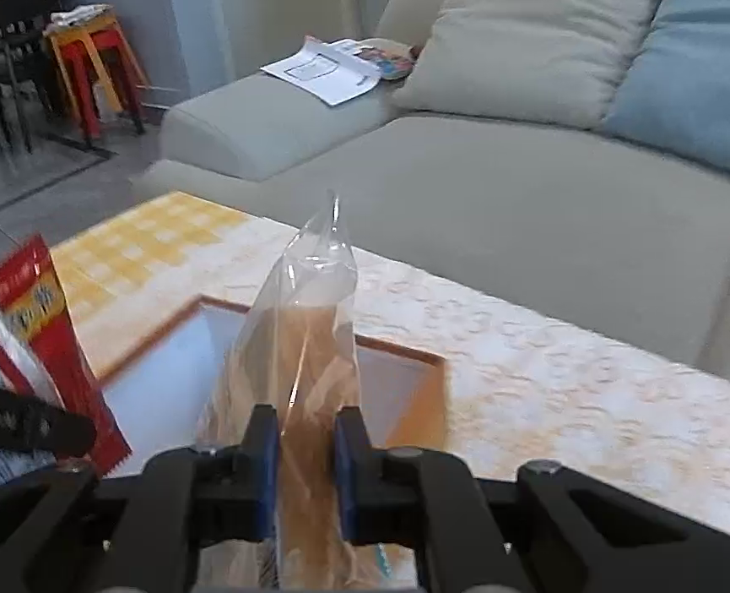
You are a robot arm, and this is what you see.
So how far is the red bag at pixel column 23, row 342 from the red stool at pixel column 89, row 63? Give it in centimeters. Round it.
approximately 267cm
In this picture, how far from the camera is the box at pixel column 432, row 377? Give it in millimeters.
approximately 384mm
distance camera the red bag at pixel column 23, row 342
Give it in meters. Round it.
approximately 0.22m
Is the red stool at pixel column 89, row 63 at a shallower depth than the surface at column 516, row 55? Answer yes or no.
no
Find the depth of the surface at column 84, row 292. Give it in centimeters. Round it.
approximately 75cm
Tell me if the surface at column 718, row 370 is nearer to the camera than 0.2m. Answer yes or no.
no
